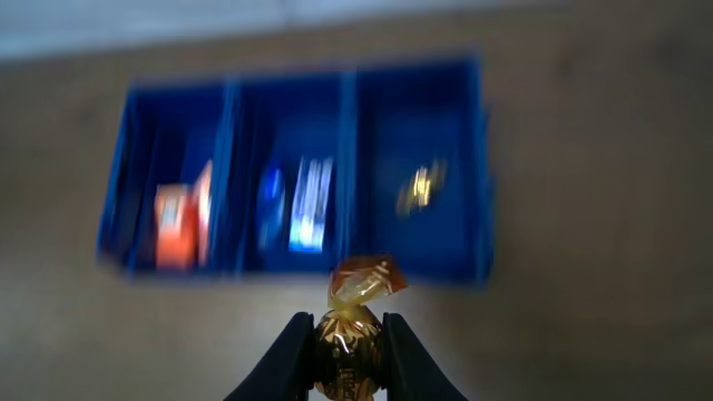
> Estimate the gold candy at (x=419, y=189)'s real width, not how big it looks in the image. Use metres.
Around 0.025 m across.
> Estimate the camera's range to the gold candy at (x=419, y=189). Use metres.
Looks like 0.328 m.
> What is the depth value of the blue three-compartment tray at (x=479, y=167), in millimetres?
246 mm from the camera.
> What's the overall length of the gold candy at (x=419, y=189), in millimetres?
close to 63 mm
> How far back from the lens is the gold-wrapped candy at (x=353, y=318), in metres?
0.090 m or so.
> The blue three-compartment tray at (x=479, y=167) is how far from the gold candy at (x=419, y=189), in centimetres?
Close to 8.7 cm.
